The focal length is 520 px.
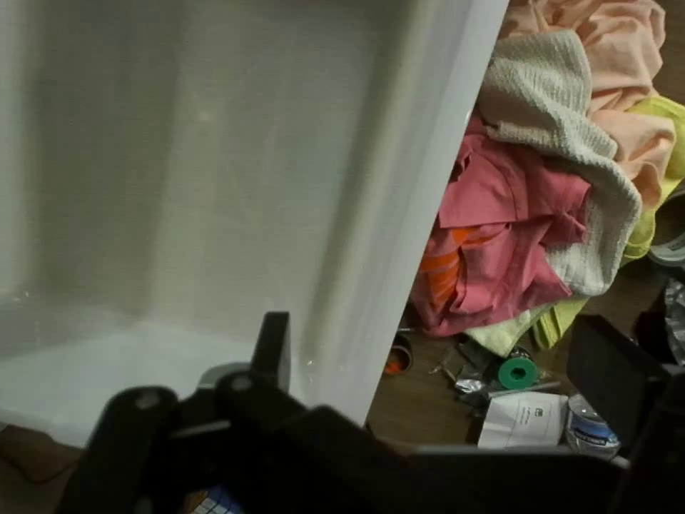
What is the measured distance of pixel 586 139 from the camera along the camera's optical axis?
1.603 ft

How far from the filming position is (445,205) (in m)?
0.535

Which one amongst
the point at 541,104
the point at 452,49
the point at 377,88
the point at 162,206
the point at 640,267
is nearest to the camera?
the point at 452,49

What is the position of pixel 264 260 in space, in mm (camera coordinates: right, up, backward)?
(-53, -3, -356)

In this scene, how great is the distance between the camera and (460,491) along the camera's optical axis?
7.6 cm

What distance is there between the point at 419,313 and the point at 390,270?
37.4 centimetres

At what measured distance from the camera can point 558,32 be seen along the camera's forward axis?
1.565ft

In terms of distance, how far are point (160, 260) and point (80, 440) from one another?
12.3 cm

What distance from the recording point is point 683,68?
0.542 meters

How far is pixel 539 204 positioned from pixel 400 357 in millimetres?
268

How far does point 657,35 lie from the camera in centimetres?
48.8

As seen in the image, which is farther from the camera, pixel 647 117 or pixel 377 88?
pixel 647 117

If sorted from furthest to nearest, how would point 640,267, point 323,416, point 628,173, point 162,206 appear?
1. point 640,267
2. point 628,173
3. point 162,206
4. point 323,416

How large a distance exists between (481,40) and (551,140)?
0.302 meters

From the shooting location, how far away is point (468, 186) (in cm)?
53.2

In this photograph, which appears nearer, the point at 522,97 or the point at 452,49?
the point at 452,49

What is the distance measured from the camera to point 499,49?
49.2 cm

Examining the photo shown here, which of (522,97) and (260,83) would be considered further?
(522,97)

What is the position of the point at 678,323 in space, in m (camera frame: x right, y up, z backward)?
(0.393, -0.077, -0.620)

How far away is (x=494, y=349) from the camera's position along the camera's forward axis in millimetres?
639

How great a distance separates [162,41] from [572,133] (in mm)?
355

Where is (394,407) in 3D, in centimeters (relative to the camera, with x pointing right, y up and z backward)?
(7.2, -20.8, -72.2)

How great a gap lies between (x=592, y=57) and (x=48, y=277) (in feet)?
1.596
